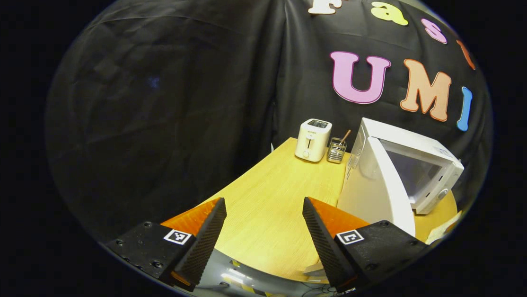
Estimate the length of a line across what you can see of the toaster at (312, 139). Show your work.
Actual span ≈ 12.9 cm
Endpoints: (297, 136), (327, 143)
Span in the image = √((327 − 297)² + (143 − 136)²) = 31 px
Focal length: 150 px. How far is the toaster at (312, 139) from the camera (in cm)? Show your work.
Distance = focal length × actual span ÷ span in the image = 150 × 12.9 ÷ 31 = 62.4 cm
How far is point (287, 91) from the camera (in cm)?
82.8
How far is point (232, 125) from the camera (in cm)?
57.2
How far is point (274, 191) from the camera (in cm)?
42.2
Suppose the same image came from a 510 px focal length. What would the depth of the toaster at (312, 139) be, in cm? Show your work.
Distance = focal length × actual span ÷ span in the image = 510 × 12.9 ÷ 31 = 212.2 cm
